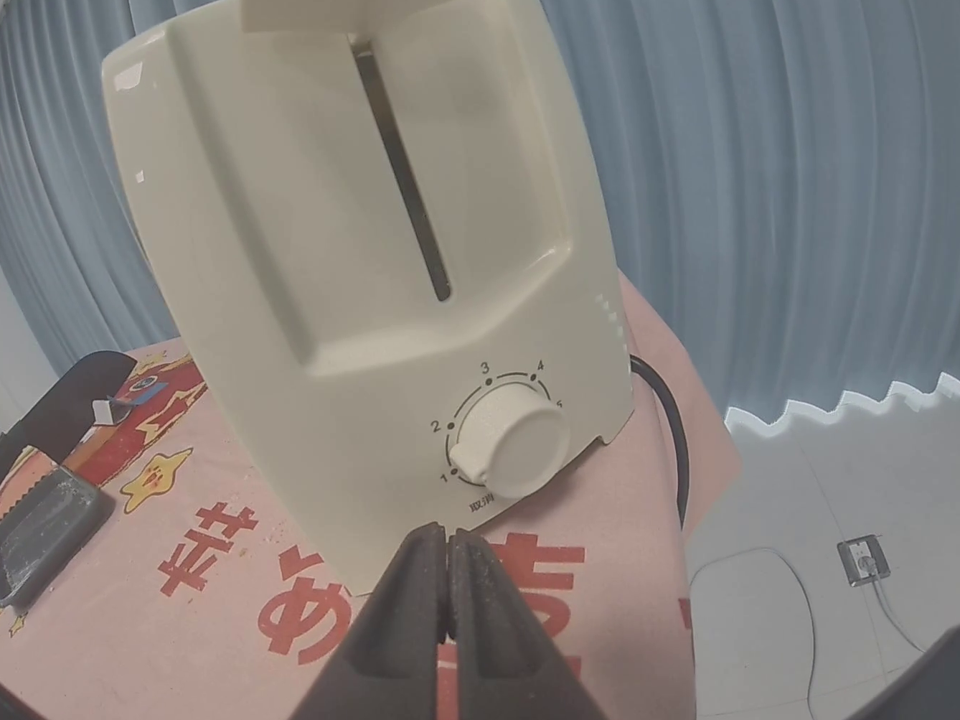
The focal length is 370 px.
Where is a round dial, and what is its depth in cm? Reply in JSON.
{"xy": [508, 437], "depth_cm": 8.6}
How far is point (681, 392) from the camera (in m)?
0.264
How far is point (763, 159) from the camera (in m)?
0.599
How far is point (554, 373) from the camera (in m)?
0.105
